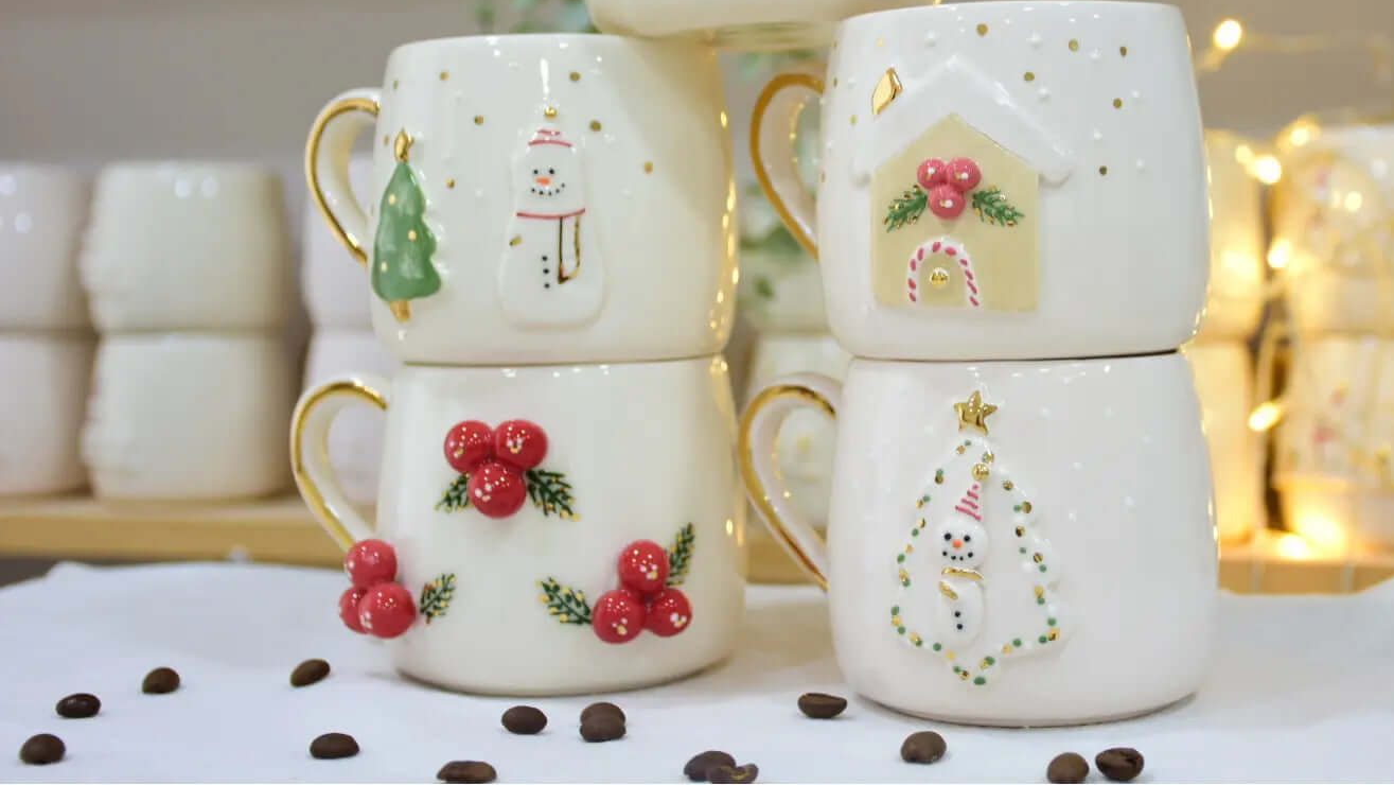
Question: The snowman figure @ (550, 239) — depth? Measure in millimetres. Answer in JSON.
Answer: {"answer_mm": 641}

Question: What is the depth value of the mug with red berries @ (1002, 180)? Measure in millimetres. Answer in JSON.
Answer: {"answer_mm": 599}

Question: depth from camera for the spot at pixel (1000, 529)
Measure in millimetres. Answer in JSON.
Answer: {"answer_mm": 600}

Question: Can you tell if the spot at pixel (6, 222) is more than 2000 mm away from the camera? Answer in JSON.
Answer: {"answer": false}

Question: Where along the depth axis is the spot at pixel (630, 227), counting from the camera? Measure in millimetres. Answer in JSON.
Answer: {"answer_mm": 651}

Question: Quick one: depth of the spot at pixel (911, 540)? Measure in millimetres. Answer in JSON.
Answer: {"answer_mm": 608}

